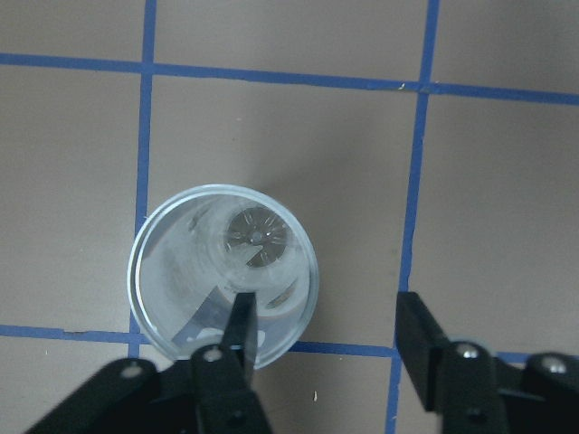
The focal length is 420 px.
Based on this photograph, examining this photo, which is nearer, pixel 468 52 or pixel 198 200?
pixel 198 200

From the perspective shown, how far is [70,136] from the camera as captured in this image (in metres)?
0.37

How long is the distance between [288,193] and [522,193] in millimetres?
211

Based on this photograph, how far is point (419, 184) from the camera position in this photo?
377 mm

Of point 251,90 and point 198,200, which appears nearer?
point 198,200

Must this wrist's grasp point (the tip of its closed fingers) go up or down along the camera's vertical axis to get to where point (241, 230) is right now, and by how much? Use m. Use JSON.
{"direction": "up", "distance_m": 0.026}

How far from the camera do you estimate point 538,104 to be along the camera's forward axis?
0.38m

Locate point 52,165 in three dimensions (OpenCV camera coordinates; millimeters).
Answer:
(-214, -43, 368)

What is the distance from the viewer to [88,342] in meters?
0.38

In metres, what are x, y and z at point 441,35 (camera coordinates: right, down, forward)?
(0.127, -0.157, 0.370)

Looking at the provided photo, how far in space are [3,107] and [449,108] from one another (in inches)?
15.31

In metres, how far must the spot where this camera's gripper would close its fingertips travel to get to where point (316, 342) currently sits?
0.24

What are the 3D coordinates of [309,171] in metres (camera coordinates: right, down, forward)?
(0.011, -0.039, 0.374)

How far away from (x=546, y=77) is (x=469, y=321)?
0.752ft

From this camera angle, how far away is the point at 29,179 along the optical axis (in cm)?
36.9

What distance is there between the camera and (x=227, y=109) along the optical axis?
369 millimetres

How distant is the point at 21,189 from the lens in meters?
0.37

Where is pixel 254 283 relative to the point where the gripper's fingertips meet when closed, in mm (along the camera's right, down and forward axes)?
(-49, 21, 212)

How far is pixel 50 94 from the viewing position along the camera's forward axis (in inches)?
14.35

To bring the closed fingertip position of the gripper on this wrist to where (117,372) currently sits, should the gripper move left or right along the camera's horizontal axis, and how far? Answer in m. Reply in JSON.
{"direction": "left", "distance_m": 0.055}

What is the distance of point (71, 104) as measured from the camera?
0.36 meters

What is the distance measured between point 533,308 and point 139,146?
383 millimetres

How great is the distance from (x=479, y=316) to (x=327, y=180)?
0.19m

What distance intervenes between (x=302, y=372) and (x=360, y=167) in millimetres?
192
